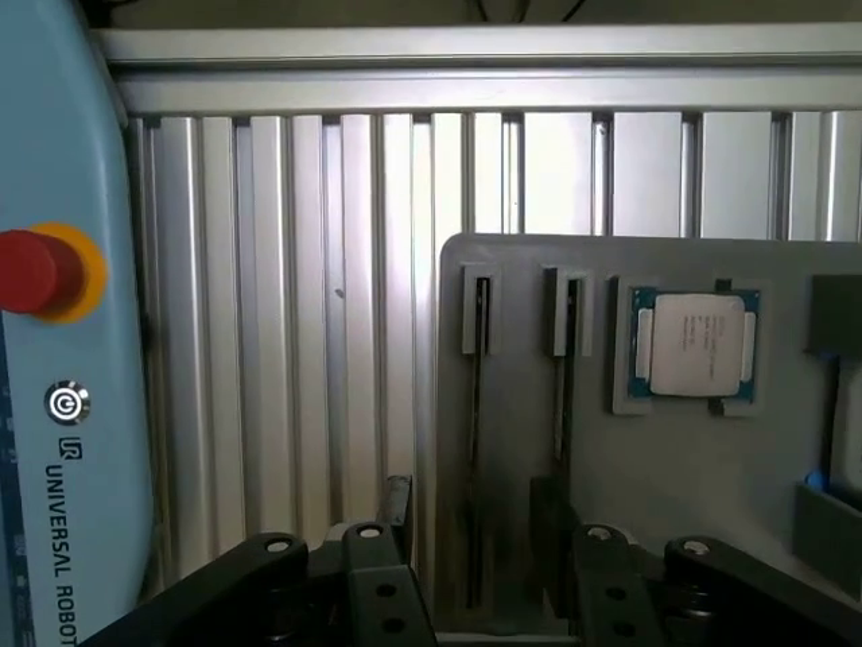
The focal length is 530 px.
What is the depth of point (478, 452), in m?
0.234
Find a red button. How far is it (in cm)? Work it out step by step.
Position in the image: (41, 268)
Edges: (42, 235), (42, 312)
Size in pixels = 312 - 235 = 77 px
Physical size: about 2.6 cm
Distance = focal length * physical size / size in pixels = 530 * 2.6 / 77 = 17.9 cm
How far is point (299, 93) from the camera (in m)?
0.232
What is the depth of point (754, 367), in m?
0.220
